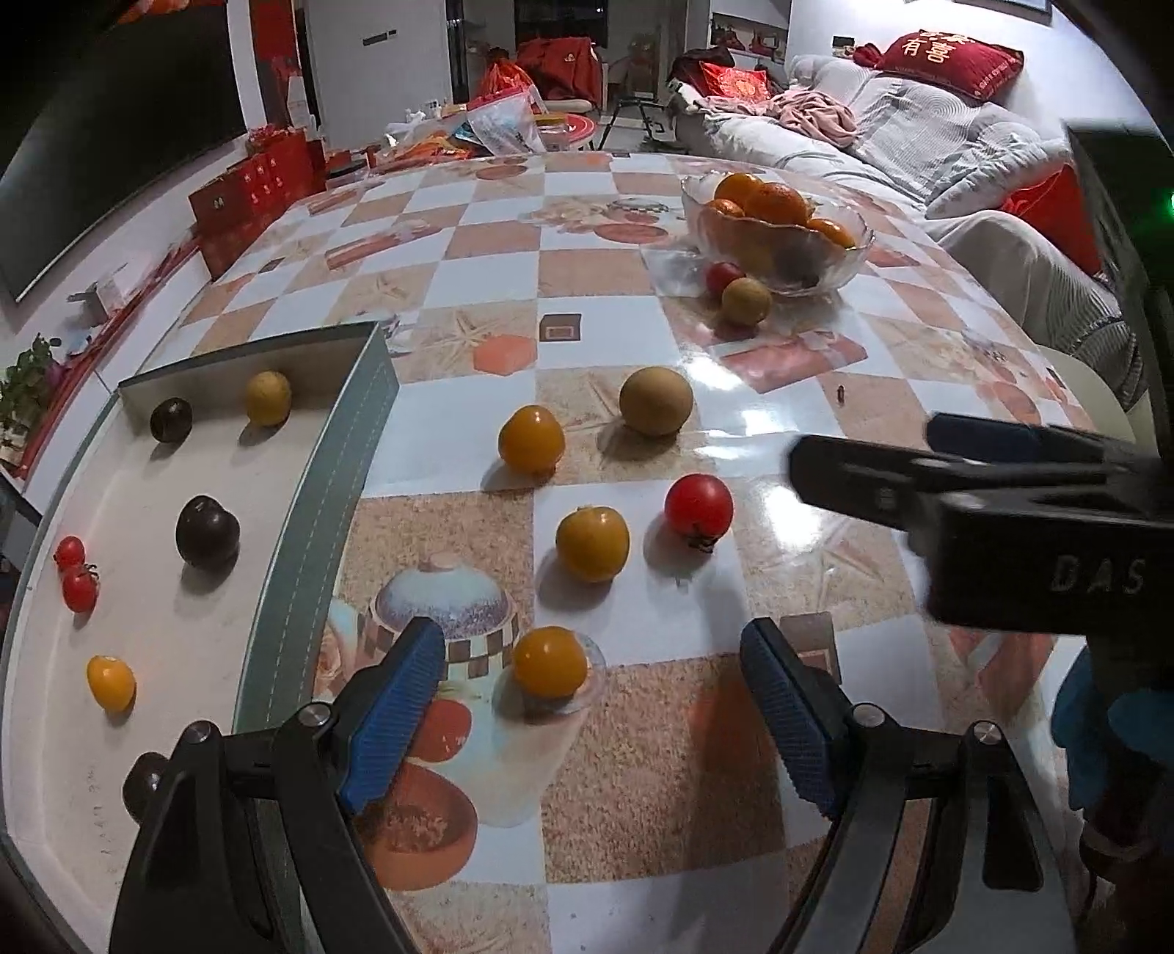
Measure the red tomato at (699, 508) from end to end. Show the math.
Real size ≈ 2.1 cm
Edge pixels: (672, 486), (727, 530)
Apparent size = √((727 − 672)² + (530 − 486)²) = 70 px
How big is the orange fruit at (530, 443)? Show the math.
Real size ≈ 2.2 cm
Edge pixels: (512, 467), (553, 415)
Apparent size = √((553 − 512)² + (467 − 415)²) = 66 px
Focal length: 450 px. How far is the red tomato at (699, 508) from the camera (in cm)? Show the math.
Depth = focal length × real size / apparent size = 450 × 2.1 / 70 = 13.5 cm
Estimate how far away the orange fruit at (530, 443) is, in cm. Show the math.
Depth = focal length × real size / apparent size = 450 × 2.2 / 66 = 15.0 cm
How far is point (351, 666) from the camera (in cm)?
11.8
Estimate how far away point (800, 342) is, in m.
0.209
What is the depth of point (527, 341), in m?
0.202
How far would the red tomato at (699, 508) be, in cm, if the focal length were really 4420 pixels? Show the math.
Depth = focal length × real size / apparent size = 4420 × 2.1 / 70 = 132.6 cm
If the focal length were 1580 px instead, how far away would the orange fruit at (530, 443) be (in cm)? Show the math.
Depth = focal length × real size / apparent size = 1580 × 2.2 / 66 = 52.7 cm
